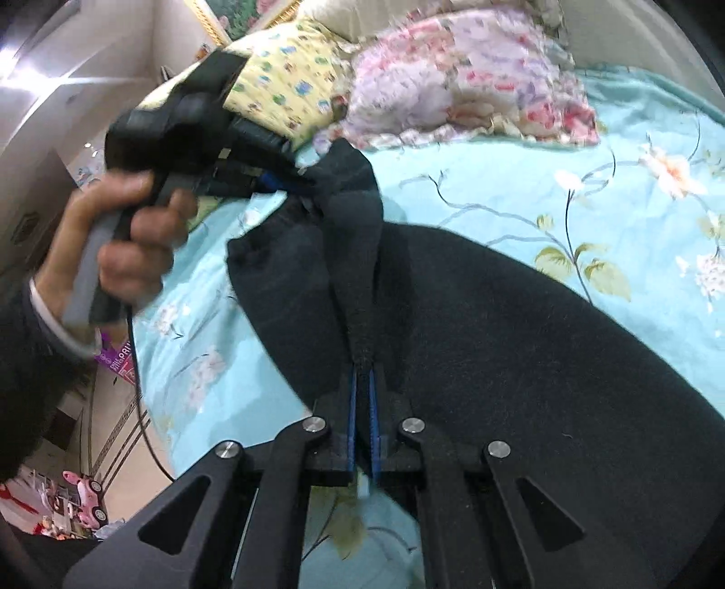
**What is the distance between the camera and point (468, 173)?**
Looks like 0.266 m.

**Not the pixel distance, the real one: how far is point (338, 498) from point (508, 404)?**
That's roughly 0.111 m.

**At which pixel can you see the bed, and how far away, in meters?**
(499, 181), 0.238 m

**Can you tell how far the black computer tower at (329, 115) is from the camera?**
I can't answer that: there isn't a black computer tower in the photo.

